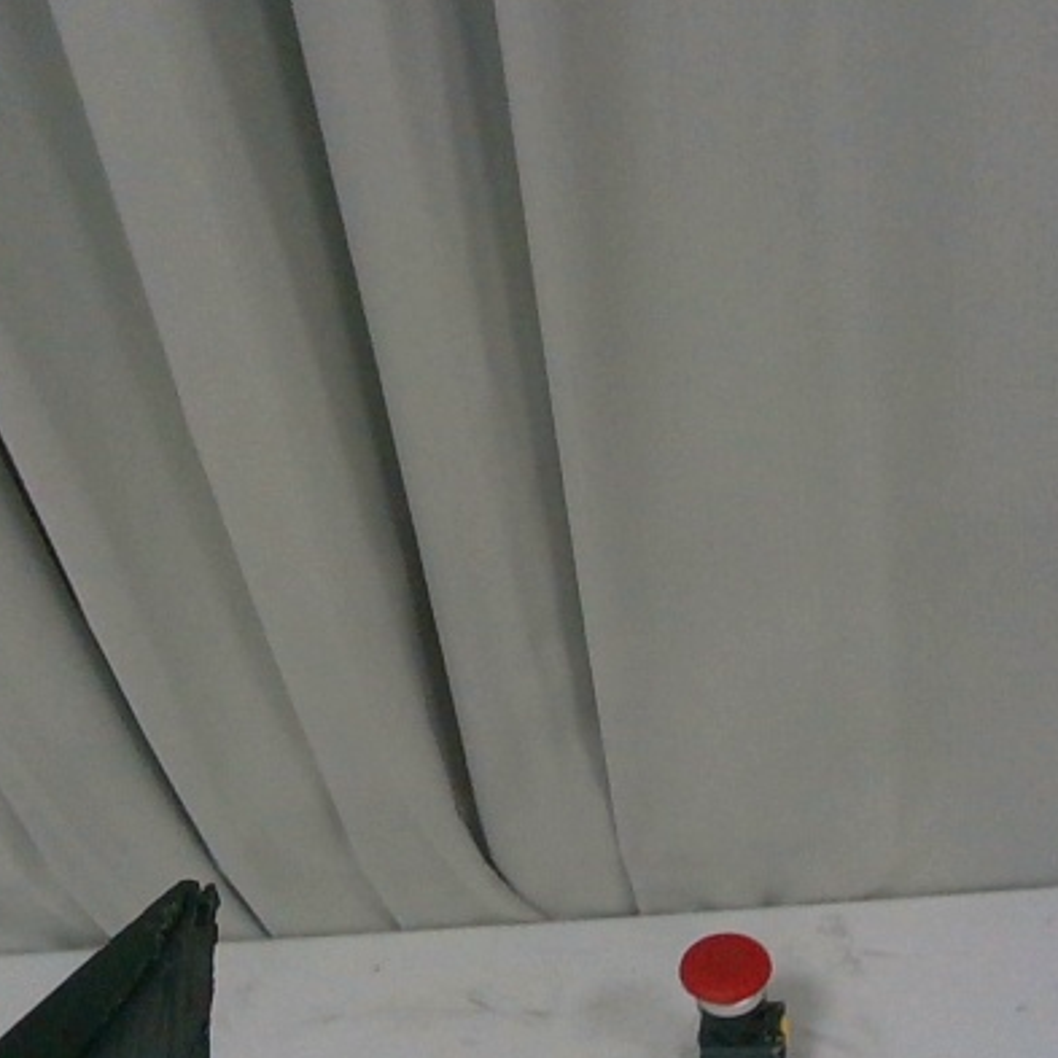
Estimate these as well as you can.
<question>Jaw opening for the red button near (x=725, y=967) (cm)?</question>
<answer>3.9 centimeters</answer>
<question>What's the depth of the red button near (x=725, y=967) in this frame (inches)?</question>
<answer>I'd say 18.4 inches.</answer>
